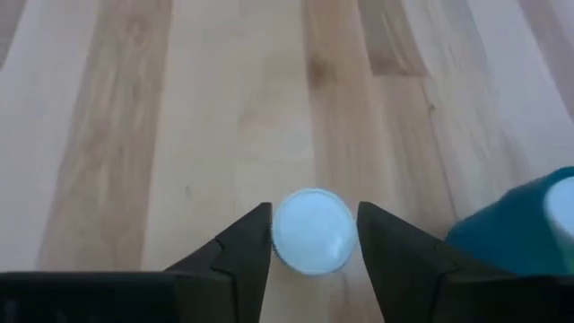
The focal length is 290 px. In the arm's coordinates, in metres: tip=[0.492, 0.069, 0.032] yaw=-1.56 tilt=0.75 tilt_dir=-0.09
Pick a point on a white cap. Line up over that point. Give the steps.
White cap: pixel (314, 228)
Spot straight below the gripper: (317, 212)
Gap right in the image ≈ -0.003 m
Gap up in the image ≈ -0.007 m
Image right, in the arm's axes = (cos(yaw), sin(yaw)) = (cos(-1.56), sin(-1.56)) = (0.011, -1.000)
Image up, in the arm's axes = (-sin(yaw), cos(yaw)) = (1.000, 0.011)
Move = gap right * image right + gap up * image up = -0.003 * (0.011, -1.000) + (-0.007) * (1.000, 0.011) = (-0.007, 0.003) m
New position = tip + move = (0.492, 0.069) + (-0.007, 0.003) = (0.485, 0.072) m
Distance to move = sqrt((-0.007)^2 + 0.003^2) = 0.008 m
Lined up already (within 0.02 m)? 0.008 < 0.02, so yes
